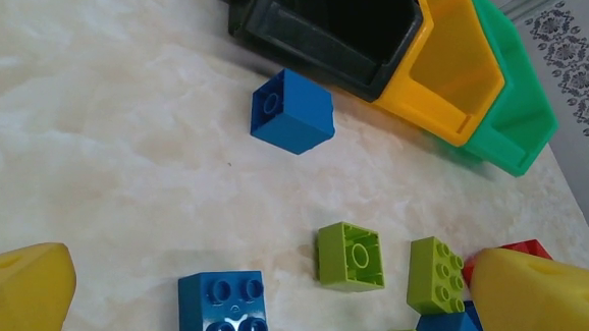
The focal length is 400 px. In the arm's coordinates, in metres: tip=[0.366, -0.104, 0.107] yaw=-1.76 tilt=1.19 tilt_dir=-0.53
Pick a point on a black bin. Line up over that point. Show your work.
Black bin: at (307, 41)
Spot straight below the gripper: (116, 315)
Gap right in the picture ≈ 0.065 m
Gap up in the picture ≈ 0.155 m
Picture right, in the arm's axes = (cos(yaw), sin(yaw)) = (cos(-1.76), sin(-1.76)) = (-0.188, -0.982)
Picture up, in the arm's axes = (-sin(yaw), cos(yaw)) = (0.982, -0.188)
Move = gap right * picture right + gap up * picture up = 0.065 * (-0.188, -0.982) + 0.155 * (0.982, -0.188) = (0.140, -0.093) m
Target = tip + move = (0.366, -0.104) + (0.140, -0.093) = (0.506, -0.197) m
Distance to move = sqrt(0.140^2 + (-0.093)^2) = 0.168 m
Lined up already (within 0.02 m)? 0.168 >= 0.02, so no
